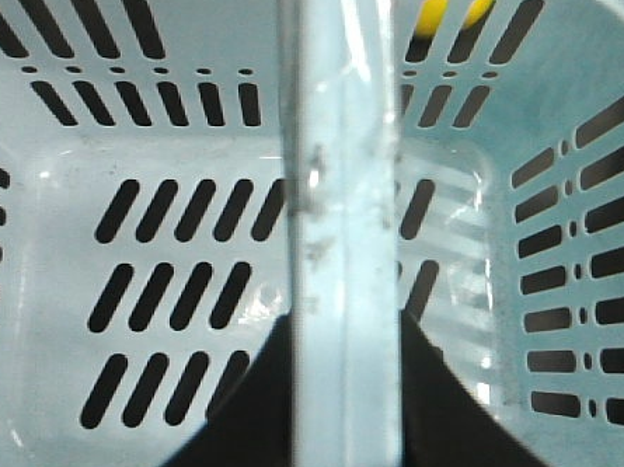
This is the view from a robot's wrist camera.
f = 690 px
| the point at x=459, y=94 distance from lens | 0.289 m |
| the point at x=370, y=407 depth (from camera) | 0.083 m |
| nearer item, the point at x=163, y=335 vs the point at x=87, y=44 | the point at x=87, y=44 |
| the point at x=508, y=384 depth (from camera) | 0.316 m |
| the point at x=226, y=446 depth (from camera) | 0.079 m |
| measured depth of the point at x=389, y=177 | 0.090 m |
